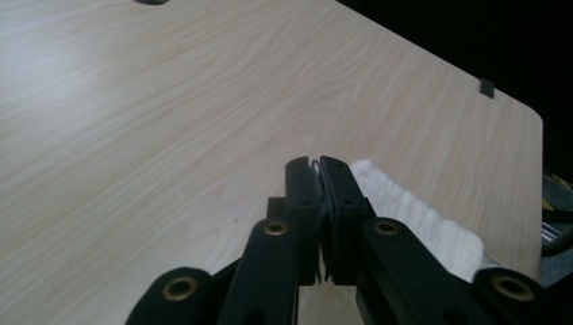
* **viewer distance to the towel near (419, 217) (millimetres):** 237
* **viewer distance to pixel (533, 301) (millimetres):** 49
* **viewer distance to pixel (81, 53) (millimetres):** 282
